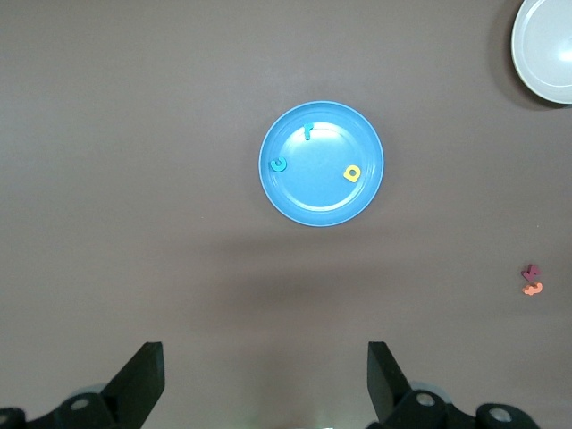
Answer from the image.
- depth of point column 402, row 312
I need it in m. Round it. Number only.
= 0.62
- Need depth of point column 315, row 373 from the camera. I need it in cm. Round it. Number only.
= 64
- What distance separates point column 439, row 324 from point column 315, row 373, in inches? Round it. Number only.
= 9
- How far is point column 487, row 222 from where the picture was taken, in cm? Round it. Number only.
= 58
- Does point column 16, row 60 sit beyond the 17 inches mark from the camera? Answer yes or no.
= yes
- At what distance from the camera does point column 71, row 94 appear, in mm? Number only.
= 559
